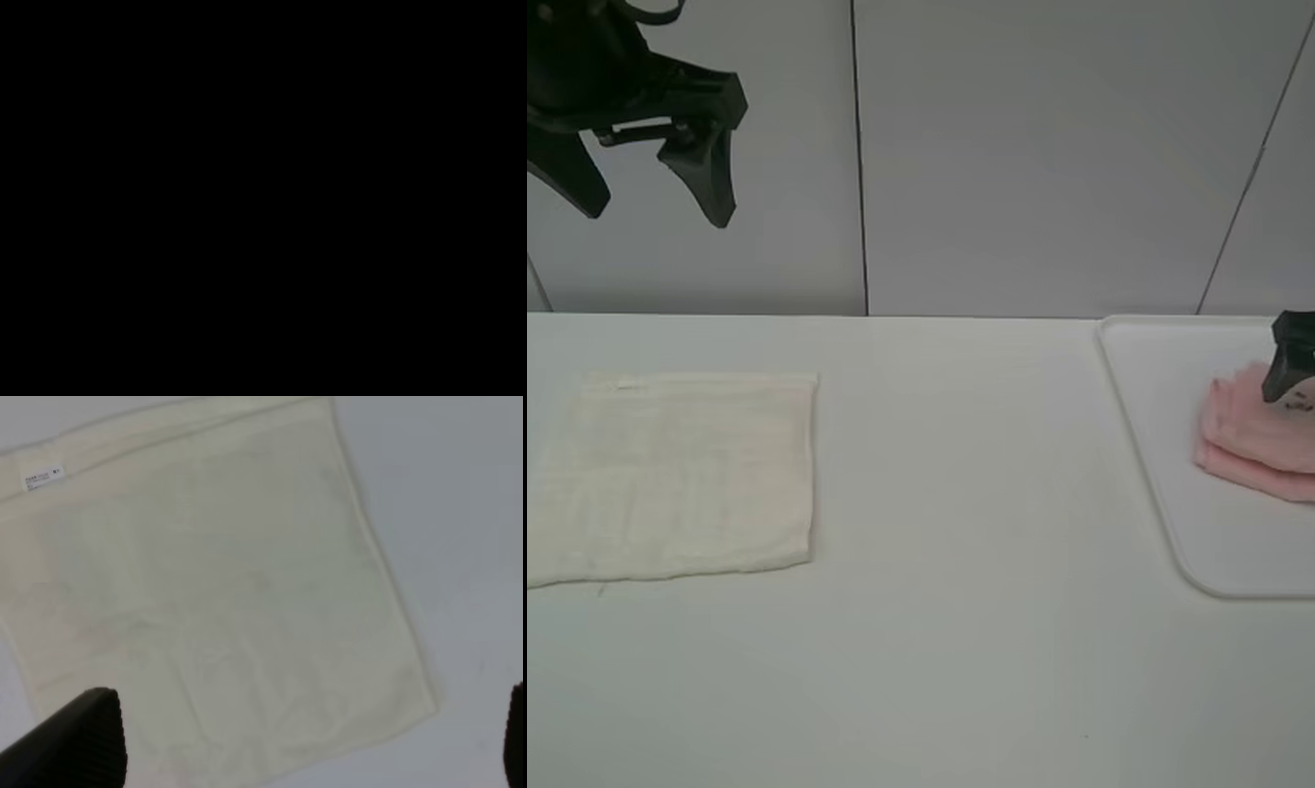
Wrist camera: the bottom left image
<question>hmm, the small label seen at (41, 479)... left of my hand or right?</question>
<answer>left</answer>
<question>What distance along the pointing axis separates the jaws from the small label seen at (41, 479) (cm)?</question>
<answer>about 25.1 cm</answer>
